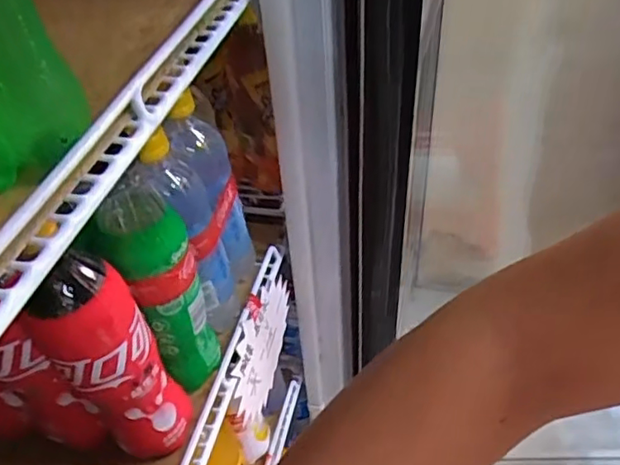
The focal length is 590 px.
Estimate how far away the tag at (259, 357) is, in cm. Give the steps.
Edge pixels: (279, 278), (246, 421)
Physical size ~ 15.1 cm
Apparent size = sqrt((279 - 246)**2 + (421 - 278)**2) = 147 px
Distance = focal length * physical size / apparent size = 590 * 15.1 / 147 = 60.6 cm
